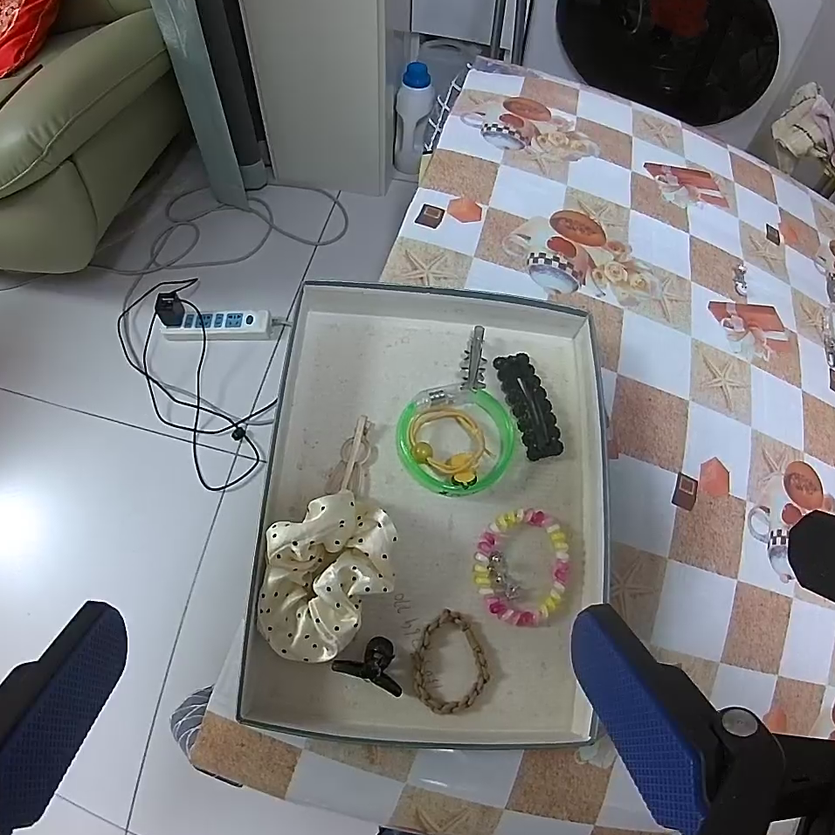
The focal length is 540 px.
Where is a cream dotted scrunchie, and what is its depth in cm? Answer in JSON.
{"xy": [326, 581], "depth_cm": 29.1}
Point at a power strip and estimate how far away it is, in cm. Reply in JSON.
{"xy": [217, 323], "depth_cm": 101.4}
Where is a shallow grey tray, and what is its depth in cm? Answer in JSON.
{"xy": [317, 310], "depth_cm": 38.4}
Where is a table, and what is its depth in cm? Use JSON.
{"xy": [693, 223], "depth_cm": 41.7}
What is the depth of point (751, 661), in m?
0.291
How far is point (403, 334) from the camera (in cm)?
38.0
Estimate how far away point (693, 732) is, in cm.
6.2
